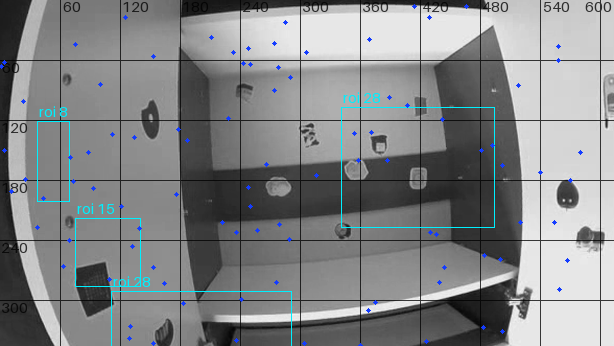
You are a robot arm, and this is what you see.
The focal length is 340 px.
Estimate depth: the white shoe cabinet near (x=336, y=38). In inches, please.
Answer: 16.6 inches
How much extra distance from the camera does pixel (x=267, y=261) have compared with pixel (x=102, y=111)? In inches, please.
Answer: 15.8 inches
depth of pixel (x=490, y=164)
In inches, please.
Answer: 18.0 inches
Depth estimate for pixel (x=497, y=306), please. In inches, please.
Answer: 17.5 inches
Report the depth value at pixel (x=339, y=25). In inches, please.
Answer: 15.0 inches
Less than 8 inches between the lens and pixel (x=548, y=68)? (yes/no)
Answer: No
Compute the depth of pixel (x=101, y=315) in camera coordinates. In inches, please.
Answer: 6.5 inches
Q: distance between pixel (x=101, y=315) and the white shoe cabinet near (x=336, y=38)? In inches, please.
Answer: 17.4 inches
